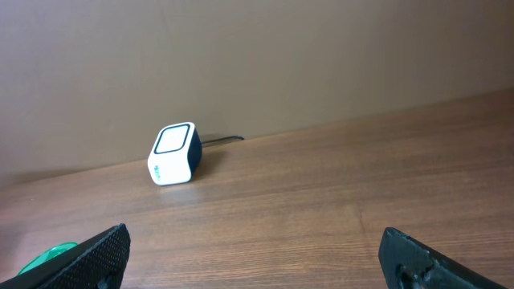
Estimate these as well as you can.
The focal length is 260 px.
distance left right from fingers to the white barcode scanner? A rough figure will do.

Left by 6 inches.

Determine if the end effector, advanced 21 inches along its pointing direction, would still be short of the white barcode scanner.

No.

